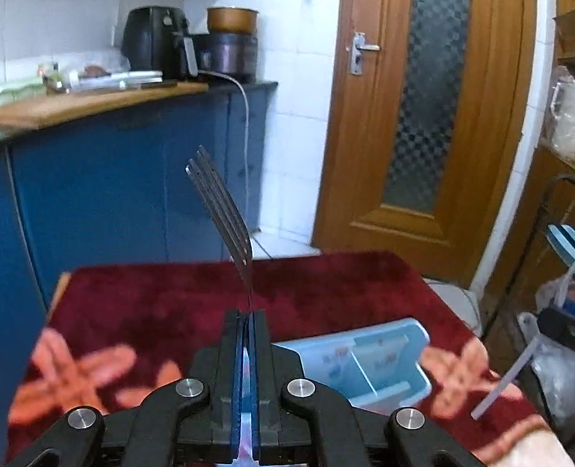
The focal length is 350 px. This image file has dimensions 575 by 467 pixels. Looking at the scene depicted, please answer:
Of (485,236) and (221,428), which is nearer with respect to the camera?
(221,428)

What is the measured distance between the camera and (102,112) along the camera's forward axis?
2.114ft

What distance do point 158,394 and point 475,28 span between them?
5.096 ft

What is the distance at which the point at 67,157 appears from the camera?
59.3 centimetres

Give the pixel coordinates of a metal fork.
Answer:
[220,198]

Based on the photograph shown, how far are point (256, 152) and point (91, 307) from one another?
1.266m

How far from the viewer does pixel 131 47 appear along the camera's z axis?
99.2cm

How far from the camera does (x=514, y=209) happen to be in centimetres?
131.0

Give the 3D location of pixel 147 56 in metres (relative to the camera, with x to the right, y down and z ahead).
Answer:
(-0.456, -0.597, 0.988)

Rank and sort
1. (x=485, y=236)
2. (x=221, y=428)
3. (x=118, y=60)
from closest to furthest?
1. (x=221, y=428)
2. (x=118, y=60)
3. (x=485, y=236)

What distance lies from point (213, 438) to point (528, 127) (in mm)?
1618

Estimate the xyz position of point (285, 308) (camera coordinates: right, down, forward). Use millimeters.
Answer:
(-1, 99, 453)

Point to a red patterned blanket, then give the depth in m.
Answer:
[155,294], 0.438 m

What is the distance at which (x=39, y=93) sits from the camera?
0.760m

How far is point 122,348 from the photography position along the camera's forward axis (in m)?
0.346

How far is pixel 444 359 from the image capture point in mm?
391

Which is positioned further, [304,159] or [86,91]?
[304,159]

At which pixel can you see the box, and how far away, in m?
[375,367], 0.309 m

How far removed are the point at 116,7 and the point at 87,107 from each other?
86.6cm

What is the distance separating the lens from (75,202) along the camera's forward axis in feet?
2.117
